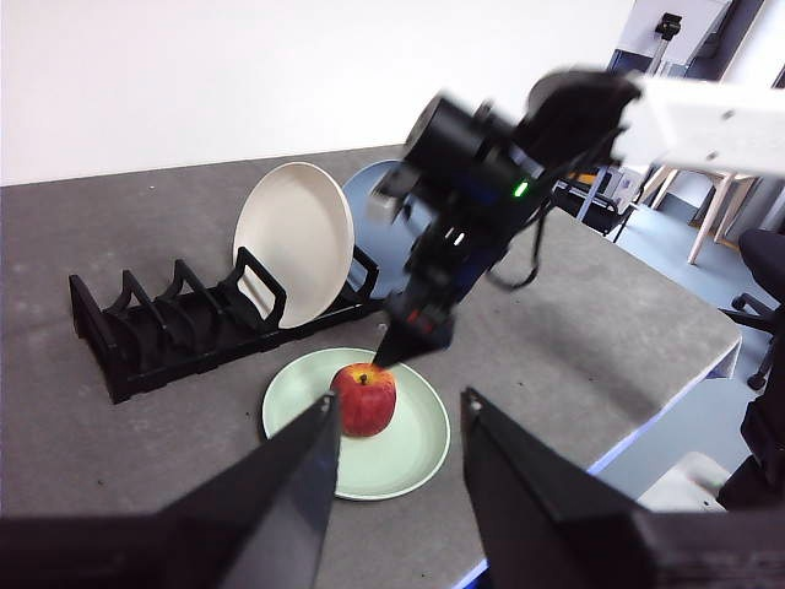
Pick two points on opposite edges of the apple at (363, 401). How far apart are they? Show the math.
True span ≈ 7.5 cm
Edges: (363, 363), (363, 437)
Span in the image = 437 - 363 = 74 px
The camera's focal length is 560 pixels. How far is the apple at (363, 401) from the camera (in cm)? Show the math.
Depth = focal length × true span / span in the image = 560 × 7.5 / 74 = 56.8 cm
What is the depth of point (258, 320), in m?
0.667
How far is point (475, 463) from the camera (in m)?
0.116
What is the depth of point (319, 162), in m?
1.096
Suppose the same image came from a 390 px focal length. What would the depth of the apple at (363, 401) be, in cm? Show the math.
Depth = focal length × true span / span in the image = 390 × 7.5 / 74 = 39.5 cm
